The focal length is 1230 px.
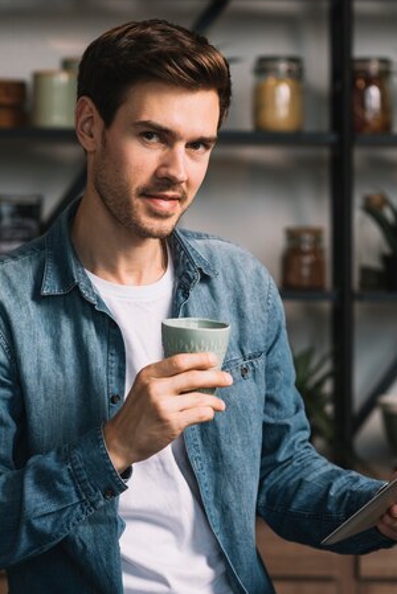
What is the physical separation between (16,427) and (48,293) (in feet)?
0.61

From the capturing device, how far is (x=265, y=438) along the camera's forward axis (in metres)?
1.83

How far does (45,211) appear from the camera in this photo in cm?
333

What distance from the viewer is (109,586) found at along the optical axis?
158 cm

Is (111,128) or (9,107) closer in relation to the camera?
(111,128)

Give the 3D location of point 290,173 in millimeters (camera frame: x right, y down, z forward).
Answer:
(251, -336, 3354)

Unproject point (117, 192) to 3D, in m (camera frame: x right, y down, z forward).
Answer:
(-0.11, -0.14, 1.62)

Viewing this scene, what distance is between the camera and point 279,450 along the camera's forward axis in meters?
1.81

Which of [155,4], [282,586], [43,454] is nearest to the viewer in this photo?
[43,454]

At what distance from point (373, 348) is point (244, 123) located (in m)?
0.71

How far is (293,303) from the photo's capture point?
11.1 ft

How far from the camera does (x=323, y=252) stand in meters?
3.22

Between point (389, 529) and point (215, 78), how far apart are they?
62 cm

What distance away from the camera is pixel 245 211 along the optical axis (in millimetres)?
3356

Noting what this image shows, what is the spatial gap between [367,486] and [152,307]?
38 cm

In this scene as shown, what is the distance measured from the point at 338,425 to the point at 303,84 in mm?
918

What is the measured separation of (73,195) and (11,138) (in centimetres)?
29

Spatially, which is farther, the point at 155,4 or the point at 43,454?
the point at 155,4

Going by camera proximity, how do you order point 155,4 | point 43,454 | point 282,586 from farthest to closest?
point 155,4, point 282,586, point 43,454

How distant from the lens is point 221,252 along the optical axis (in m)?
1.86

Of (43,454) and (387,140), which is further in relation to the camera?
(387,140)

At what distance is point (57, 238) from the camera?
1.71 metres

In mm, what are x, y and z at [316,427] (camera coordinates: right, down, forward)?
(290, 321, 3027)
